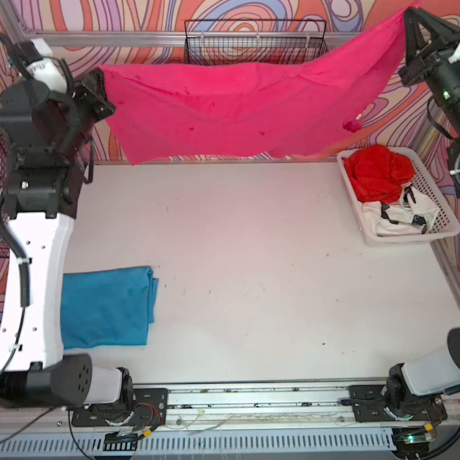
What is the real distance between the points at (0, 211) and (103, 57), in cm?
69.9
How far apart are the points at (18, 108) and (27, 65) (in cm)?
11.7
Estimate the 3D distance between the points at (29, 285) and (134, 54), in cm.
78.4
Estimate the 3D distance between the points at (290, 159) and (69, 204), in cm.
95.7
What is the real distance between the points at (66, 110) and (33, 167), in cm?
10.0
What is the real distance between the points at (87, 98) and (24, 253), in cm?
24.5
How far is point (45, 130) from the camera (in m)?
0.43
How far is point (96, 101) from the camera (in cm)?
52.3
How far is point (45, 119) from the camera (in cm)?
42.6
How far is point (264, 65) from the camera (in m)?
0.71
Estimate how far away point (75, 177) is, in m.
0.47
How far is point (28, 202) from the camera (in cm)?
42.6
